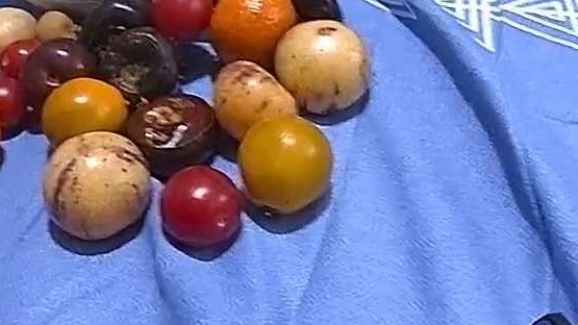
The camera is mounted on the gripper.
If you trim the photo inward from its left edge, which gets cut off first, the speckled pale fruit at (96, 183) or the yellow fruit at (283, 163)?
the speckled pale fruit
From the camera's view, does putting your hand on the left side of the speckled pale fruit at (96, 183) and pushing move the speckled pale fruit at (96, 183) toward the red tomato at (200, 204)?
yes
